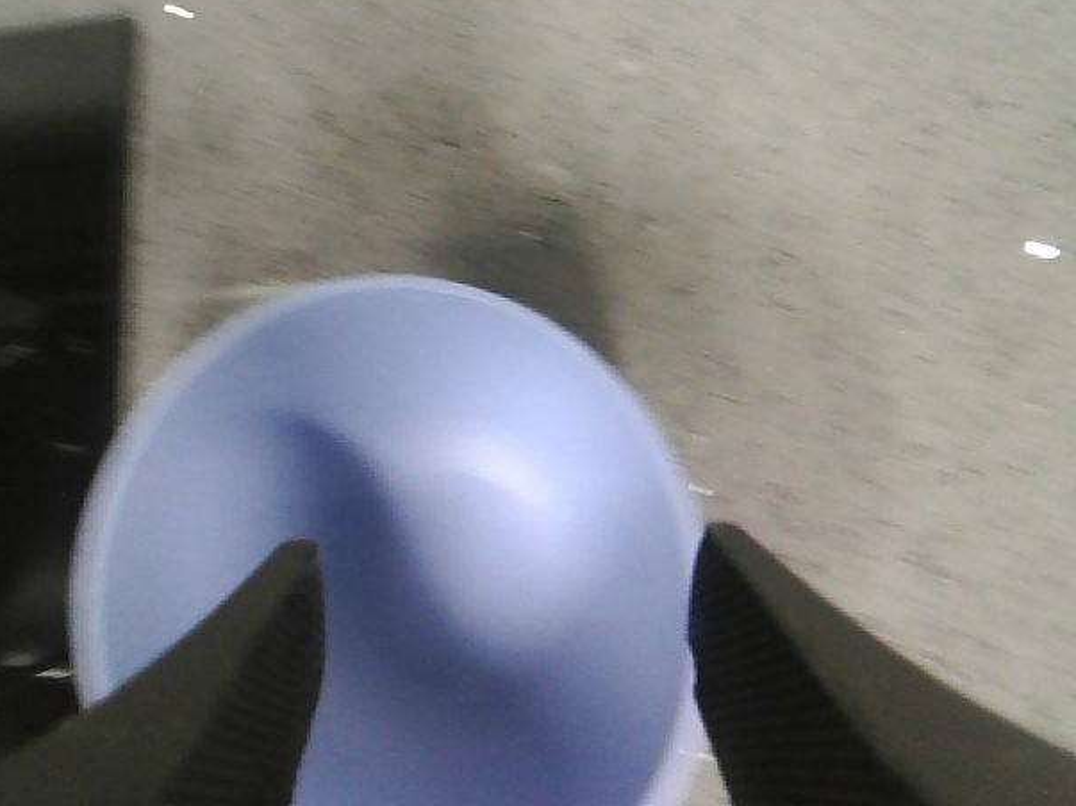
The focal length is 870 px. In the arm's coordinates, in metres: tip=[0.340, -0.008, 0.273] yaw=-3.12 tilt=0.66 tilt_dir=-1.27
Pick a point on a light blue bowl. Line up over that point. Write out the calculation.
Light blue bowl: at (488, 489)
Where the gripper would land: (607, 597)
Offset right in the picture ≈ -0.036 m
Offset up in the picture ≈ 0.032 m
Picture right, in the arm's axes = (cos(yaw), sin(yaw)) = (cos(-3.12), sin(-3.12)) = (-1.000, -0.022)
Picture up, in the arm's axes = (-sin(yaw), cos(yaw)) = (0.022, -1.000)
Move = offset right × picture right + offset up × picture up = -0.036 × (-1.000, -0.022) + 0.032 × (0.022, -1.000) = (0.037, -0.031) m
Target = tip + move = (0.340, -0.008) + (0.037, -0.031) = (0.377, -0.039) m
Distance to move = √(0.037² + (-0.031)²) = 0.048 m
Lined up before the move (within 0.02 m)? 0.048 ≥ 0.02, so no
